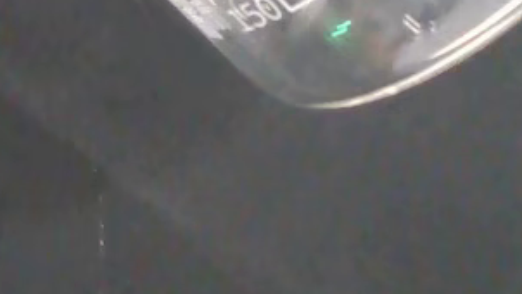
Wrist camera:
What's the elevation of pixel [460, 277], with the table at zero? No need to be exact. It's 0.00 m up.
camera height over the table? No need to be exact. It's 0.26 m up.
